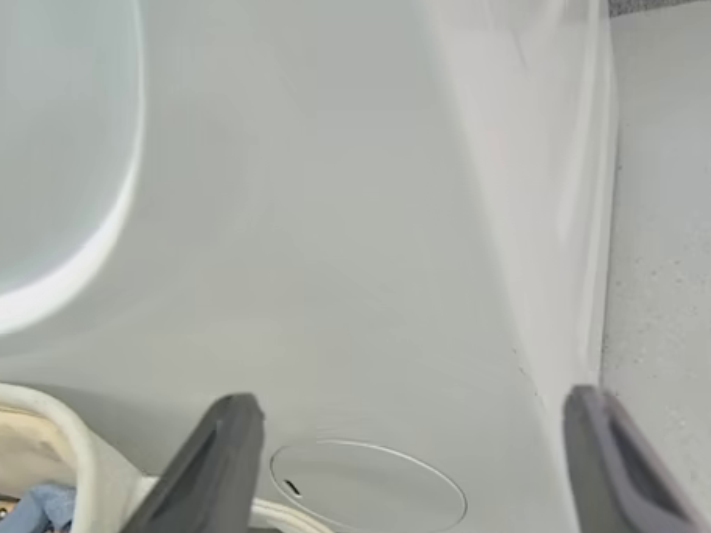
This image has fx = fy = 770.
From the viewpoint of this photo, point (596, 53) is 0.552 meters away.
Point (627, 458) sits 0.090 meters from the camera.
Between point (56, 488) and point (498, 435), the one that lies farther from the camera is point (56, 488).
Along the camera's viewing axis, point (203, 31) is 0.224 meters out.
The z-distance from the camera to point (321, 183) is 0.255 meters.
